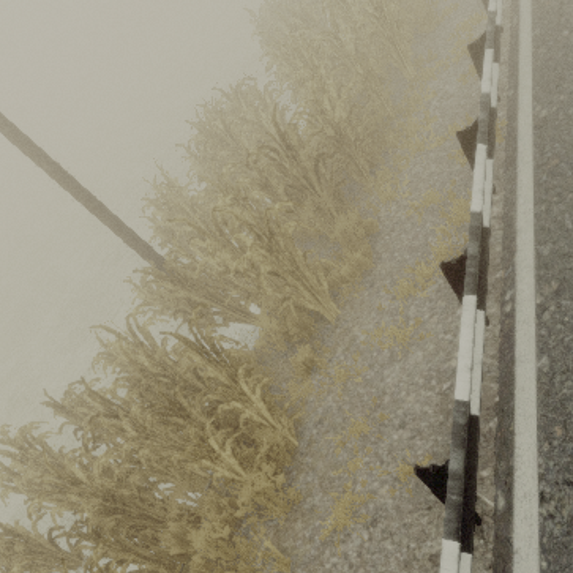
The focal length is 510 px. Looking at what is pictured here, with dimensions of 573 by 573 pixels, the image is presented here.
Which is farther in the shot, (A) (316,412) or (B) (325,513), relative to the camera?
(A) (316,412)

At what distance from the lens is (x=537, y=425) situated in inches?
156

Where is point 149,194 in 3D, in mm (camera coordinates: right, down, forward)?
(-4845, -3045, 18055)

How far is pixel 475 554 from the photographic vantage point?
11.9 ft

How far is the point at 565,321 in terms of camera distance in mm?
4459

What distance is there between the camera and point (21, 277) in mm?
24320

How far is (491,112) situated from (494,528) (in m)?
4.52

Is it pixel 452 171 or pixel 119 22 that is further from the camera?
pixel 119 22

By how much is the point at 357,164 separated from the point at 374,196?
22.2 inches

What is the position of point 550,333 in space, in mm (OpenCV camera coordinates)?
(2237, 444, 4469)

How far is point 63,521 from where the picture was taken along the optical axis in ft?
26.0

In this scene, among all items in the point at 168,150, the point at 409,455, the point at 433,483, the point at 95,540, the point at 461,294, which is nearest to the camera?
the point at 433,483

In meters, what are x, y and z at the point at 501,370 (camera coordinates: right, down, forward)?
(1.91, 0.78, 4.60)

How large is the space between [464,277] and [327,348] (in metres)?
2.04

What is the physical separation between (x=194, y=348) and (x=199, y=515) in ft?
6.15

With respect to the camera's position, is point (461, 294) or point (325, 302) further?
point (325, 302)

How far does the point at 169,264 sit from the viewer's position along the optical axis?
314 inches

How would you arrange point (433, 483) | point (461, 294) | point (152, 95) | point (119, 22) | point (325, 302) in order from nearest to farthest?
point (433, 483), point (461, 294), point (325, 302), point (152, 95), point (119, 22)

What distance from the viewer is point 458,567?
109 inches

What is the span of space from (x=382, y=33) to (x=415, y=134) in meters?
2.58

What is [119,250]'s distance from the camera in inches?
636
